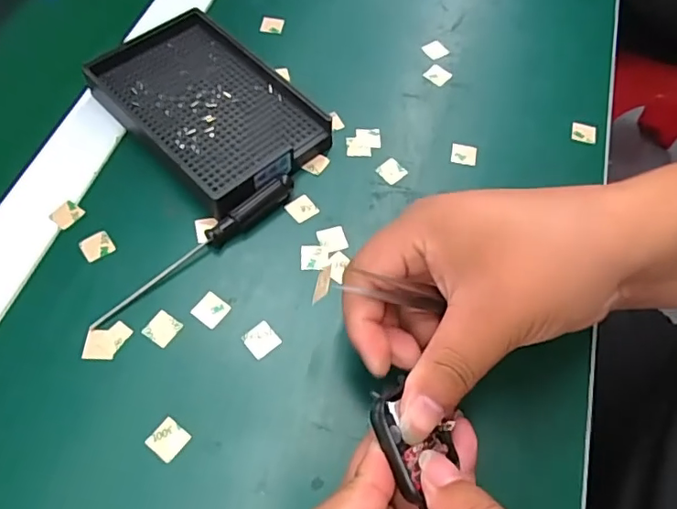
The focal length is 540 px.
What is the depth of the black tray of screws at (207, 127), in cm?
34.1
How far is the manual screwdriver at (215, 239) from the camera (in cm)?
29.7
